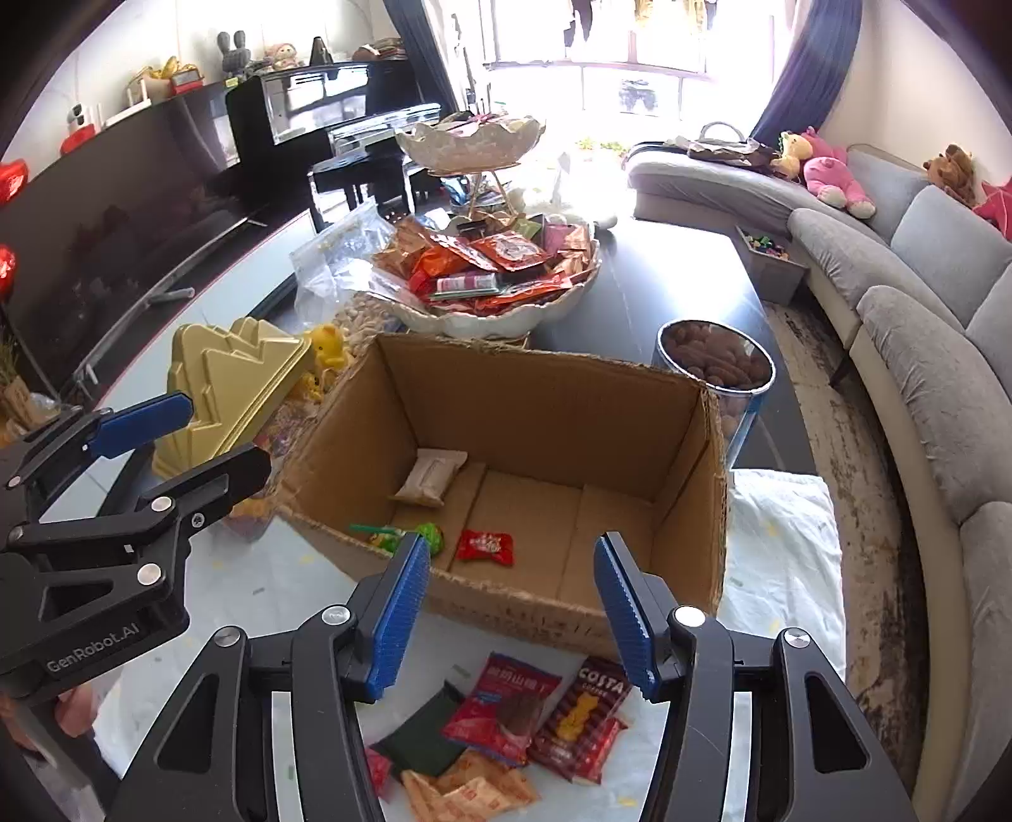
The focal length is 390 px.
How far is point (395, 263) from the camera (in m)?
0.445
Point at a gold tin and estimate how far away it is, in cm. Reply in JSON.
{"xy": [226, 385], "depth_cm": 28.0}
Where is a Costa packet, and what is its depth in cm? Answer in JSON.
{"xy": [580, 721], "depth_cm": 20.5}
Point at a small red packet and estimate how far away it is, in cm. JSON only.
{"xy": [484, 544], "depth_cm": 30.2}
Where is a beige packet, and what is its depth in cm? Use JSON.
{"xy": [431, 475], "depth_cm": 31.7}
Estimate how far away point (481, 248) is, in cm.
44.1
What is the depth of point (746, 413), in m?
0.234
